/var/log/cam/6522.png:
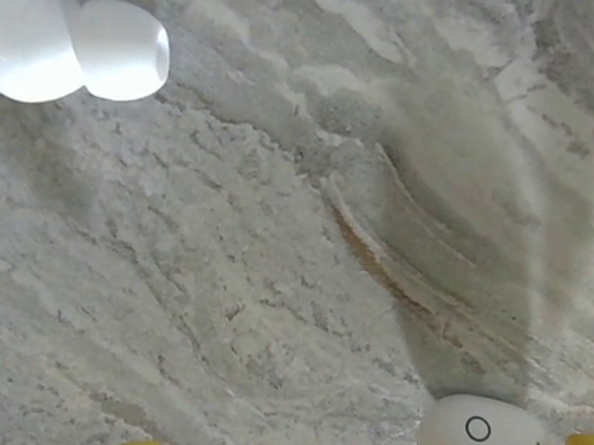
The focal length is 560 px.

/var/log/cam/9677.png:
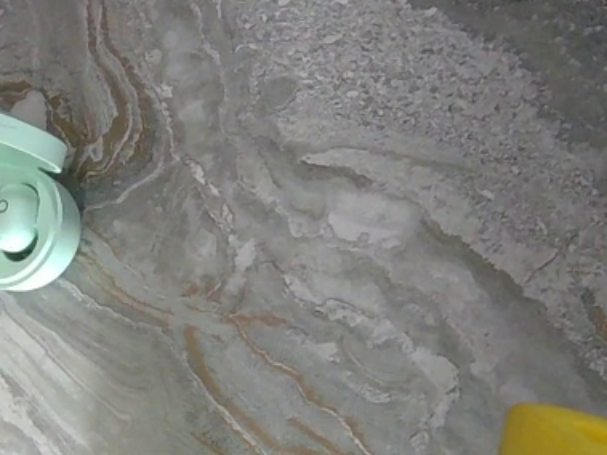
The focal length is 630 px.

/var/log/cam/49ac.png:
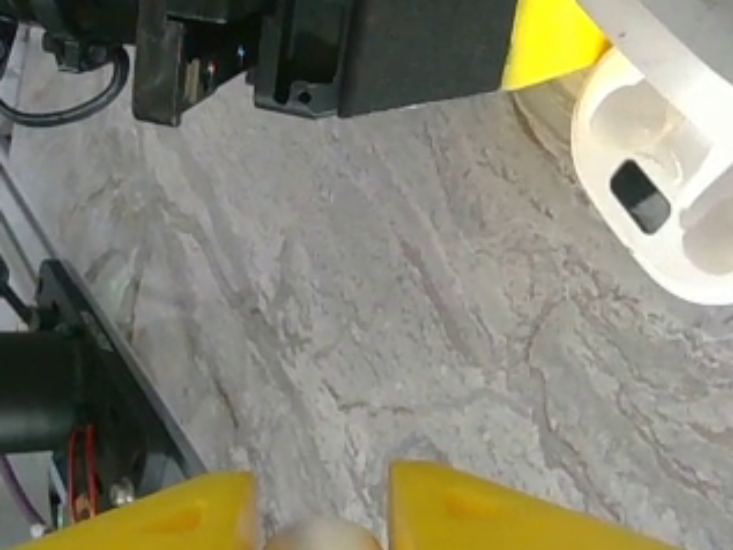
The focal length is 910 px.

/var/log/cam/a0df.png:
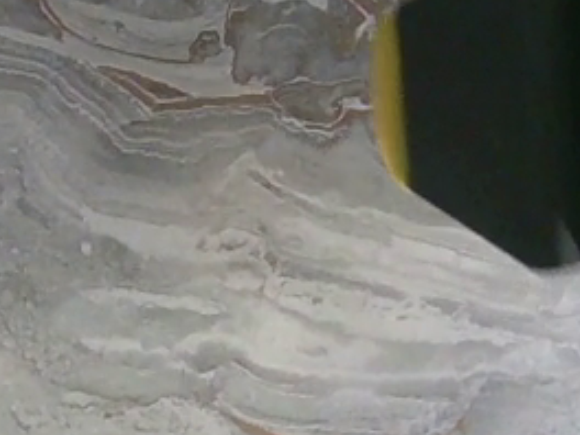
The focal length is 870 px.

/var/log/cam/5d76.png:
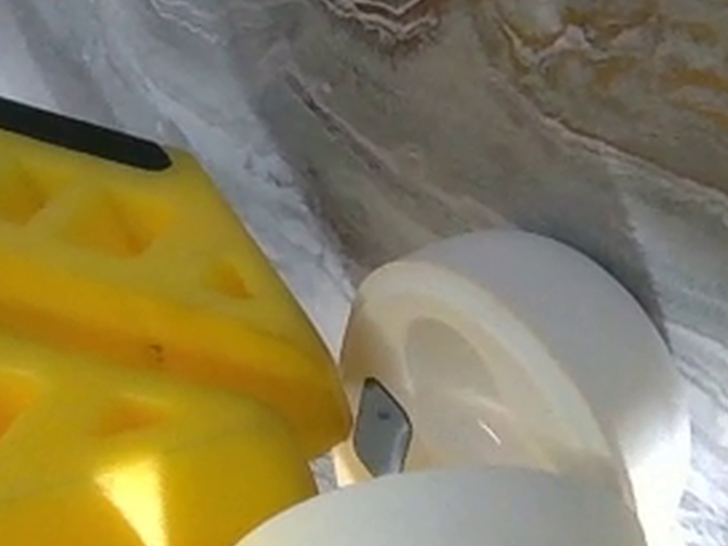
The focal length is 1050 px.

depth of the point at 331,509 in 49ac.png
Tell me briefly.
Estimated at 30.3 cm.
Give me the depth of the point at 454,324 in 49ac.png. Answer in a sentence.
The point at 454,324 in 49ac.png sits about 25.5 cm away.
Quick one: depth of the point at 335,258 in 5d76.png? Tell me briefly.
About 15.0 cm.
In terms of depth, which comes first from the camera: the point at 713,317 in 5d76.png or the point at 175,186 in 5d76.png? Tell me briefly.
The point at 713,317 in 5d76.png, it seems.
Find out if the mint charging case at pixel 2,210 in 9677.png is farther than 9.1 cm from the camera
yep
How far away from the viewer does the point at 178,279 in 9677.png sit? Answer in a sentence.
I'd estimate 18.8 cm.
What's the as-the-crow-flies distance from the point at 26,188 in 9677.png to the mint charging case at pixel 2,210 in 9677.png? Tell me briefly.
Best guess: 1.1 cm.
